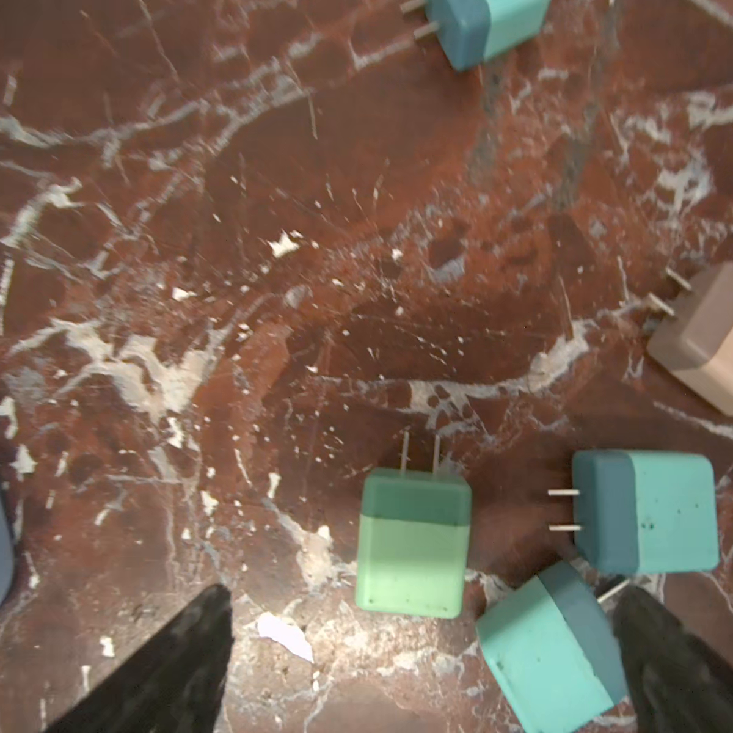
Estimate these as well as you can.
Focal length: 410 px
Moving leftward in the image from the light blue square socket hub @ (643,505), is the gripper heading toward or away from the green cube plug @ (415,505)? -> Toward.
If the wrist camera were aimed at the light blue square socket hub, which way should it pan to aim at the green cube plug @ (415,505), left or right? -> Left.
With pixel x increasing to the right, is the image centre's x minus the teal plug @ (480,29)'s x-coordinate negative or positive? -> Negative.
